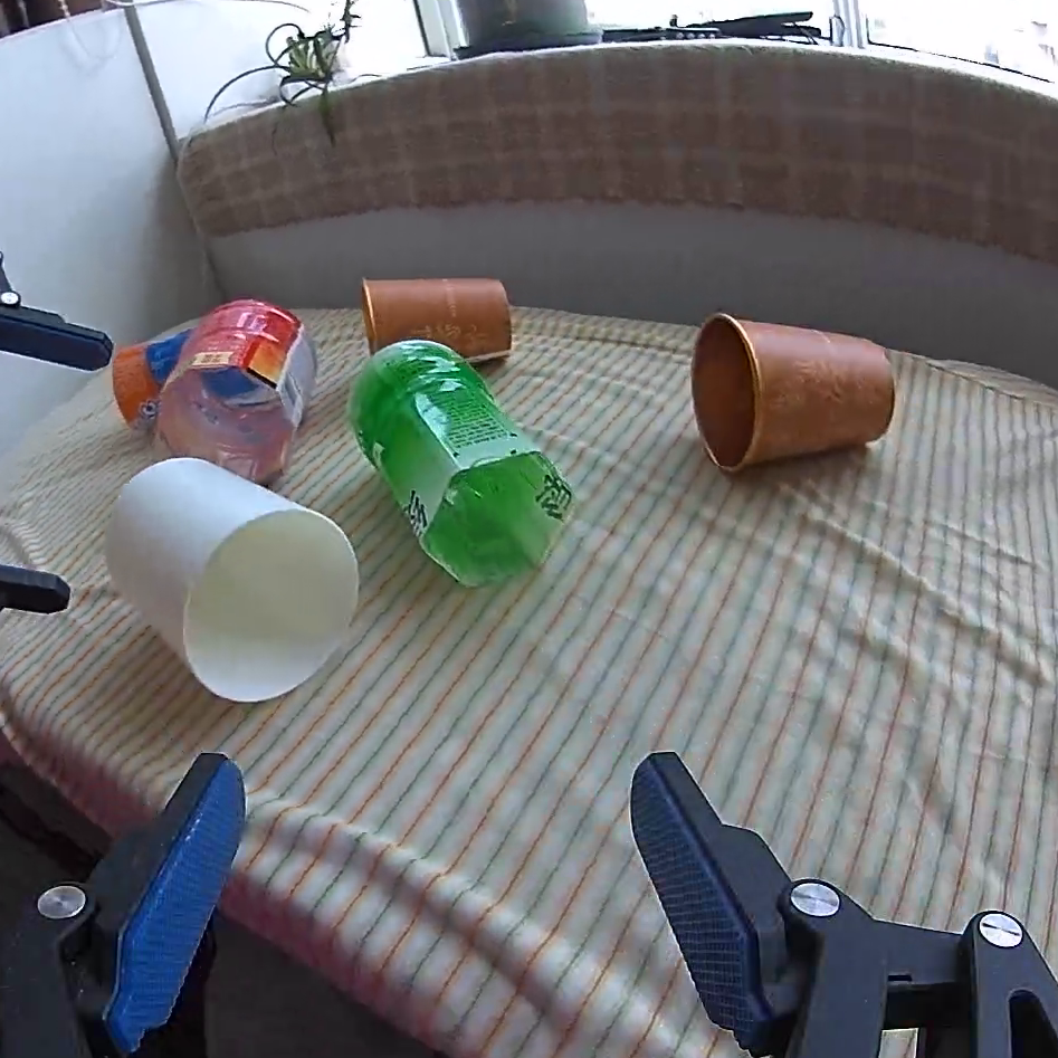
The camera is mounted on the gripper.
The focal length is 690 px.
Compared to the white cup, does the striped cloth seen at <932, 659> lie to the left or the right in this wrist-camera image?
Right.
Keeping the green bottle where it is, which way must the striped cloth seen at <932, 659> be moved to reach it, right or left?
Left.
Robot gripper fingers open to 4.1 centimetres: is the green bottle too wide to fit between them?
Yes.
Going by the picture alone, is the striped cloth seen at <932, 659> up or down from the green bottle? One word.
Down.
